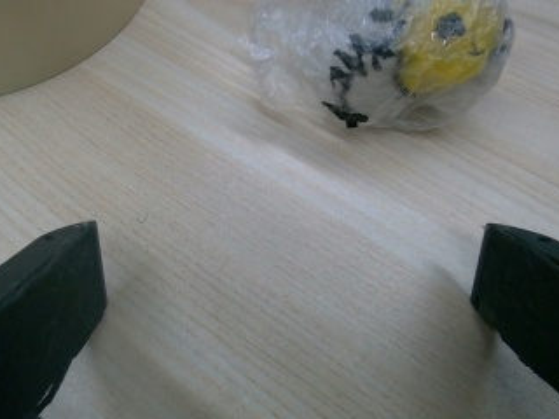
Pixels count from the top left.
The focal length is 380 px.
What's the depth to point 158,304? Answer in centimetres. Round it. 10cm
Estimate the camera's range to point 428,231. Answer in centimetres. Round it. 11cm
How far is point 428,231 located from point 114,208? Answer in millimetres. 91mm
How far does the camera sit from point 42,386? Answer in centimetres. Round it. 6cm
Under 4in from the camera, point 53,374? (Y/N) Y
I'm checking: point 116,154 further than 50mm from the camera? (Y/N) Y
